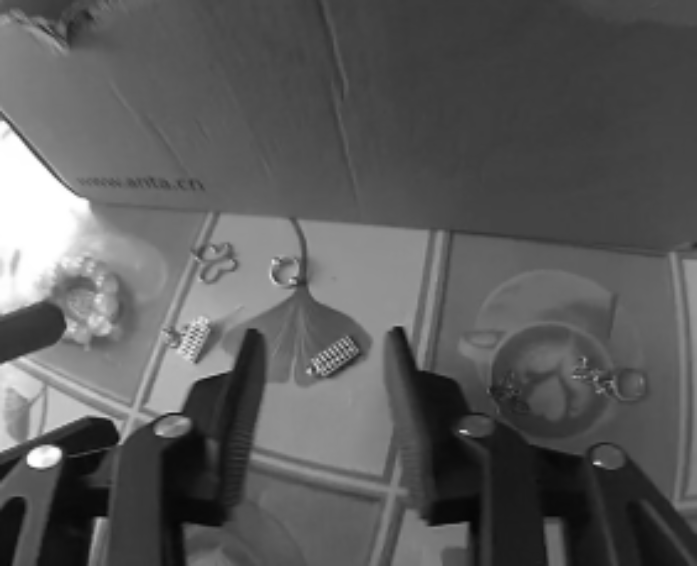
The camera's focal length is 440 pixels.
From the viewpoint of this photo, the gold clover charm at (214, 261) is 0.17 meters away.
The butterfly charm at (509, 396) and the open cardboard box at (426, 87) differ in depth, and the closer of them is the open cardboard box.
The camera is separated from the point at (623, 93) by 0.08 meters.
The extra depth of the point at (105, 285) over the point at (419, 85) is 0.07 meters.
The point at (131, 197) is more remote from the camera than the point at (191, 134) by 0.05 meters.
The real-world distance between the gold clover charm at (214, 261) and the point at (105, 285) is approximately 0.05 meters.
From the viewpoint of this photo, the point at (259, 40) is 0.09 meters away.
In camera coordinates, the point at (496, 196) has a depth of 0.13 meters.
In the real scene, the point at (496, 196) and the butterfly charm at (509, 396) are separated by 0.06 meters, point to point.
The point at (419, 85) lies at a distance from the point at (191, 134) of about 0.08 meters.
